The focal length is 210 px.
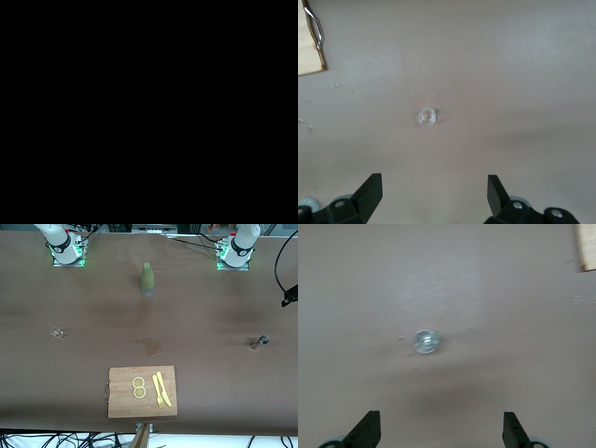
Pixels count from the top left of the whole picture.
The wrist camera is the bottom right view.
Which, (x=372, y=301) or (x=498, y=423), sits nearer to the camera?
(x=372, y=301)

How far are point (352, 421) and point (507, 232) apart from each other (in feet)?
2.107

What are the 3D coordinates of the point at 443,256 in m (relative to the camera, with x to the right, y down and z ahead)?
(-0.008, -0.202, 0.532)

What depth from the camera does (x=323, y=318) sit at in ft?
1.769

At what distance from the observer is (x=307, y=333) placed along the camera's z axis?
0.542 metres

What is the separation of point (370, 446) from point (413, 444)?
0.497 metres

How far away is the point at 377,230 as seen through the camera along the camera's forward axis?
20.62 inches

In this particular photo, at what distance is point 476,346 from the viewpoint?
554 mm

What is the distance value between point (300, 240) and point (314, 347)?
0.865 ft

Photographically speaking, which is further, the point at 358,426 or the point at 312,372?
the point at 312,372

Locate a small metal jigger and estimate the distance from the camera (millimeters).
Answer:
(425, 341), 550 millimeters

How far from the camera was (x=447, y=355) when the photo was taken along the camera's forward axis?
55.4cm

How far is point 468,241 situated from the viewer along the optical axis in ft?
1.738

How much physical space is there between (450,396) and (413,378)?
0.112 meters

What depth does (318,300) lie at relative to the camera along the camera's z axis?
53.5cm

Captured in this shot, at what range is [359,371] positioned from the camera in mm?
553

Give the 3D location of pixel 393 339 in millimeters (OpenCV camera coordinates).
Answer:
(-139, 10, 548)

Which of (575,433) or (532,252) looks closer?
(532,252)
